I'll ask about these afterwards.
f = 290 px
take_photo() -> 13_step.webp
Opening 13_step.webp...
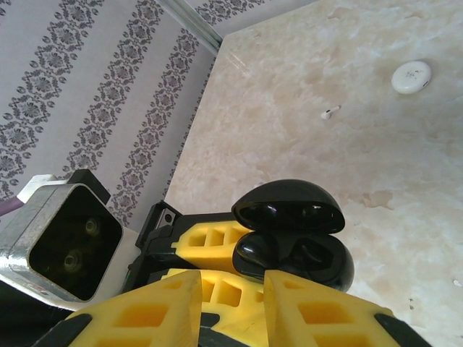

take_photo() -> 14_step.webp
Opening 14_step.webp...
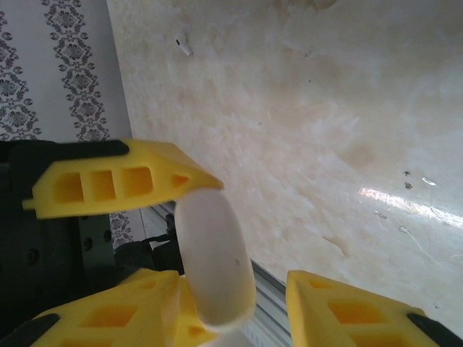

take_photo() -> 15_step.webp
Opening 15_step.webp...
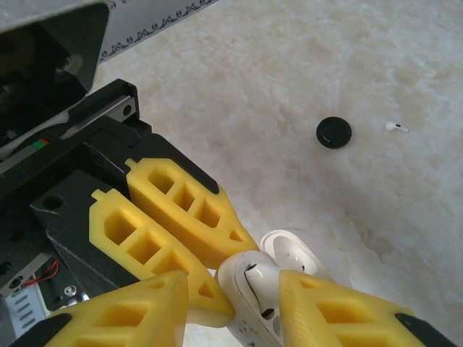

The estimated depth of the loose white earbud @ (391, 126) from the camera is 41.2 centimeters.
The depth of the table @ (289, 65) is 48.0 centimeters.
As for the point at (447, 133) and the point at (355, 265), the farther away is the point at (447, 133).
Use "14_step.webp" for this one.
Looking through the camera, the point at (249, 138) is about 29.9 centimeters away.
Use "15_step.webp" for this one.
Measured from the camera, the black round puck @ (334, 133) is 40.2 centimeters away.
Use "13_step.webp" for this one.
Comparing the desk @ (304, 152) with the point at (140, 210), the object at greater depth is the point at (140, 210).
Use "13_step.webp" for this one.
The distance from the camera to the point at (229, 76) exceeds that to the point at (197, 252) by 60.0 centimeters.
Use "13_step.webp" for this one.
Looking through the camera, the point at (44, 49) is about 59.1 centimeters away.
